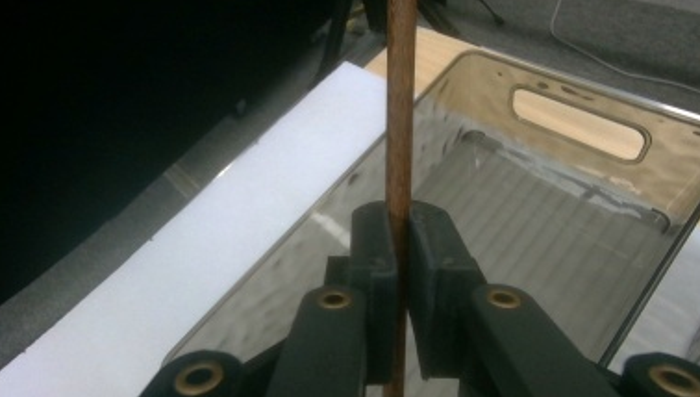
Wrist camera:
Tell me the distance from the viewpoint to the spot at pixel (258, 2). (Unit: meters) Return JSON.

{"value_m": 1.23}

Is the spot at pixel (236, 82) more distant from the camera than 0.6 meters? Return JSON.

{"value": true}

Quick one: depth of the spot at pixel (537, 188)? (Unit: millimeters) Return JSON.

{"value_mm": 276}

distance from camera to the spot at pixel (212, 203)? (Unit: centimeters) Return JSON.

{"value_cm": 35}

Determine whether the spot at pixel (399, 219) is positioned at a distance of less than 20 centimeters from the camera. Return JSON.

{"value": true}

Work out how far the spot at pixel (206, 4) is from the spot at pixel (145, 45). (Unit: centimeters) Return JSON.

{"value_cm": 20}

